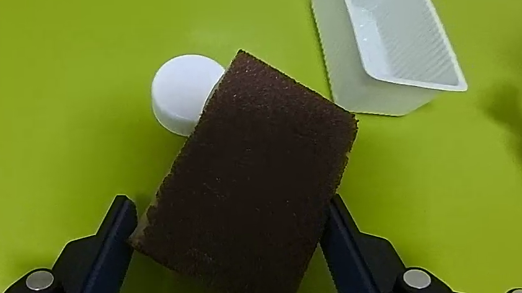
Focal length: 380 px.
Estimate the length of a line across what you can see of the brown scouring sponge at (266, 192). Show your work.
Actual size ≈ 4.7 cm
Edges: (183, 146), (323, 224)
Apparent size = √((323 − 183)² + (224 − 146)²) = 160 px
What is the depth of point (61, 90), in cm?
15.0
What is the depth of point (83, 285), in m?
0.08
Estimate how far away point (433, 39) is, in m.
0.15
